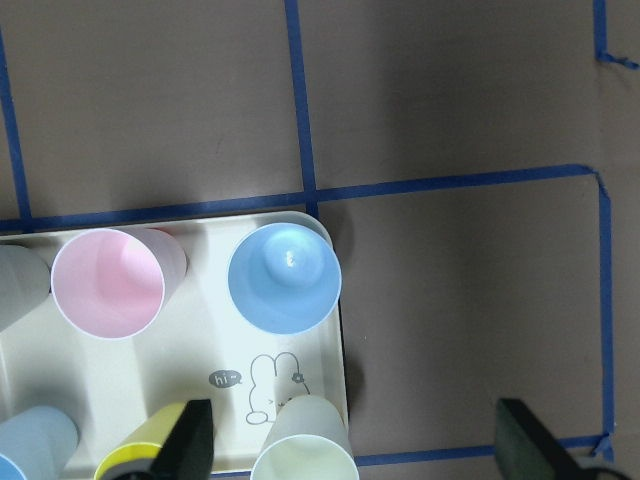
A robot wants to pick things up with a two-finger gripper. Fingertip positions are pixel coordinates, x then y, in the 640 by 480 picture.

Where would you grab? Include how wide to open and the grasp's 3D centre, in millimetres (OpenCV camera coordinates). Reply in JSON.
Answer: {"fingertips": [[127, 215], [177, 311]], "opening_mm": 90, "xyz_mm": [-141, 18, 387]}

